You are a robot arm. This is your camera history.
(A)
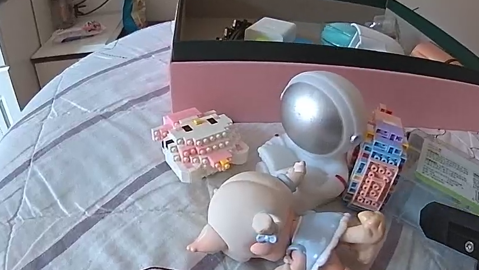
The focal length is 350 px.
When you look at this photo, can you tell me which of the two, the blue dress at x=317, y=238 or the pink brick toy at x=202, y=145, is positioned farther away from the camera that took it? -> The farther one is the pink brick toy.
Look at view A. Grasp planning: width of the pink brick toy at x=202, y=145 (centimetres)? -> That'd be about 4.2 cm.
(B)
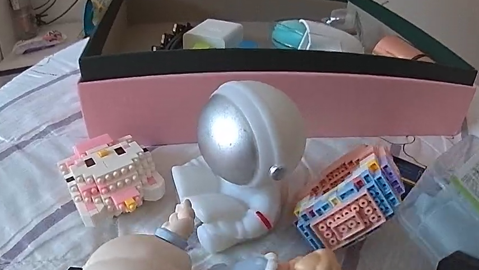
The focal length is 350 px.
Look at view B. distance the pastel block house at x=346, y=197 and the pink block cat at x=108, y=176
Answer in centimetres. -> Looks like 9.9 cm.
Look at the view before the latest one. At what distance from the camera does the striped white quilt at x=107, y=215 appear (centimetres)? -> The camera is 17.0 cm from the striped white quilt at x=107, y=215.
